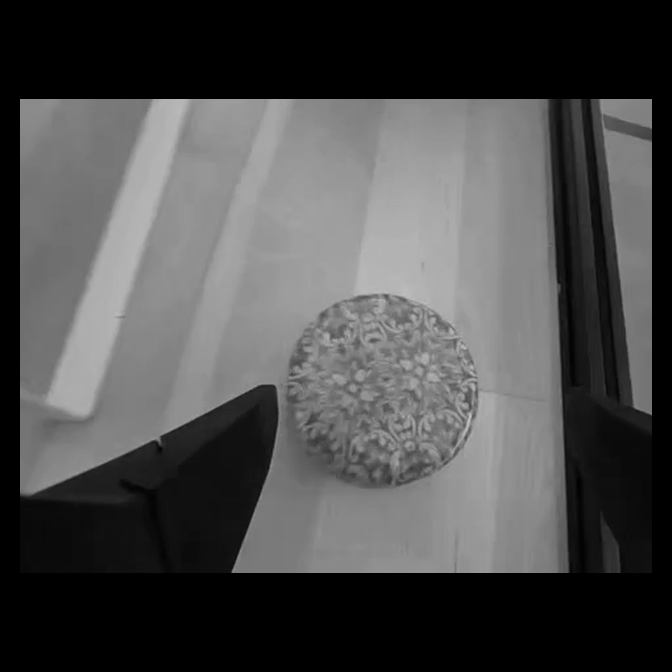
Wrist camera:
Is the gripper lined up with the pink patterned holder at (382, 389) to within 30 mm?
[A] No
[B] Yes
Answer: B
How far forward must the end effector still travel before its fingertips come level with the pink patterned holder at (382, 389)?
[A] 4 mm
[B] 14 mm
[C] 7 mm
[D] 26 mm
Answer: D
